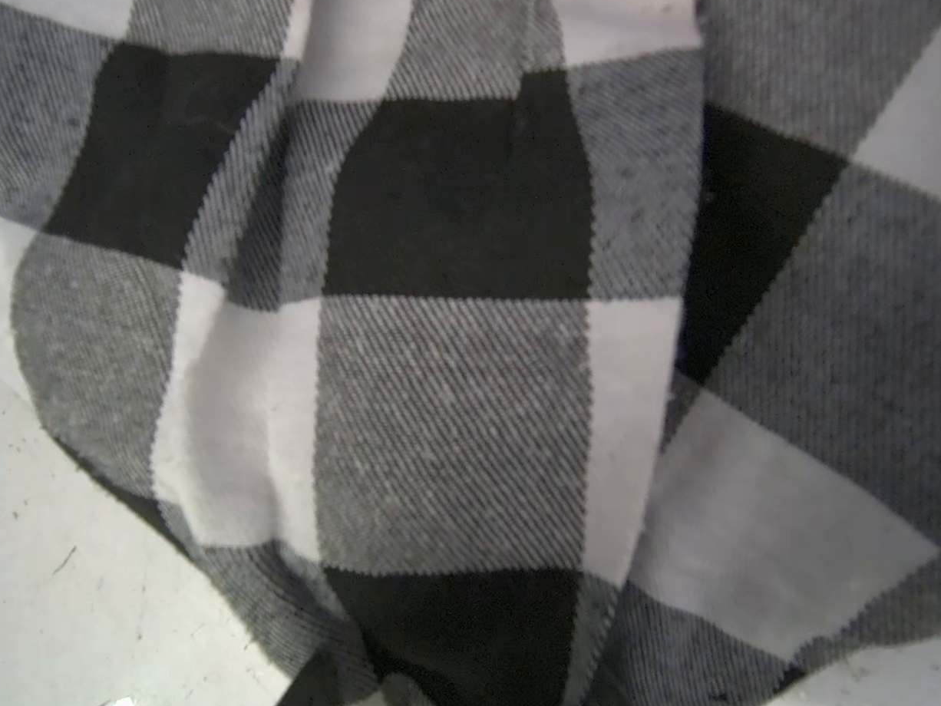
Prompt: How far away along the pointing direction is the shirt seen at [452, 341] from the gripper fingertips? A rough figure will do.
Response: approx. 1 cm

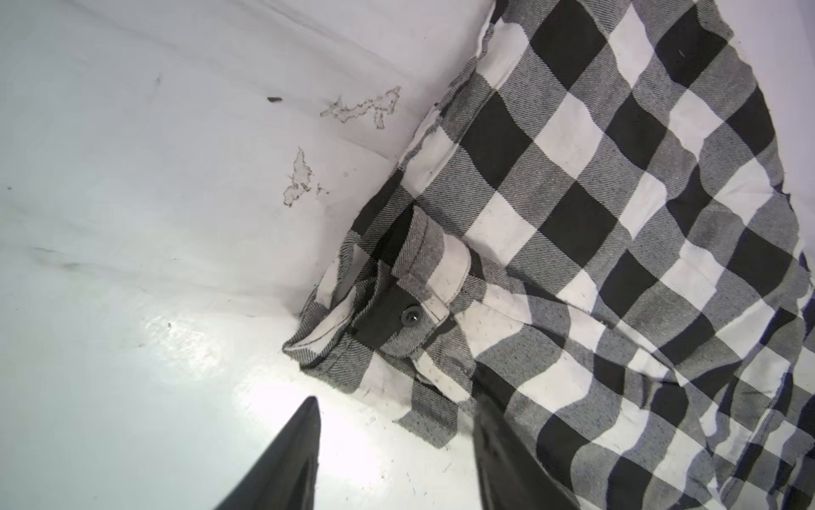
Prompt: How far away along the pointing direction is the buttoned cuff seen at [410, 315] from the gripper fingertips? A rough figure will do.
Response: approx. 6 cm

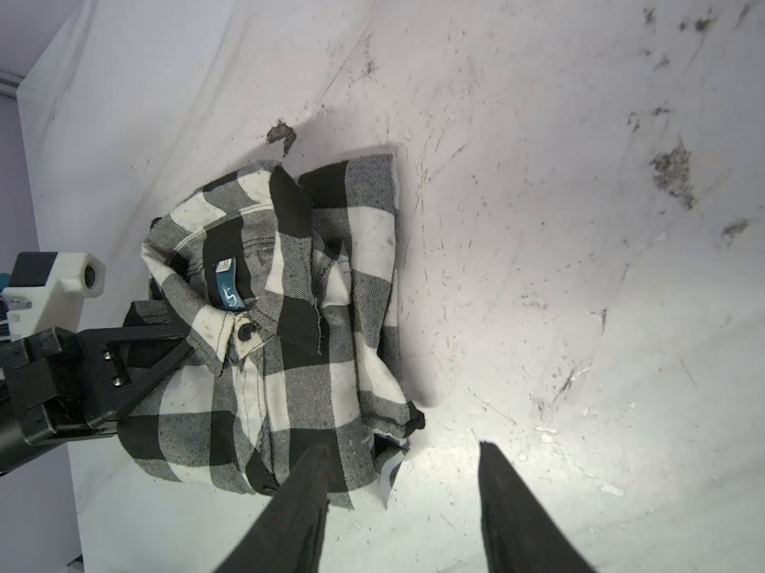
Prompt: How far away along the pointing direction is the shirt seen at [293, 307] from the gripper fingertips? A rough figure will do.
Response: approx. 11 cm

